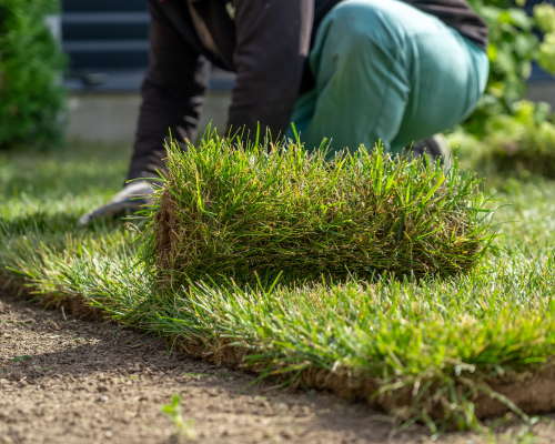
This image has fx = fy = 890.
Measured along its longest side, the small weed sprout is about 0.045 meters.
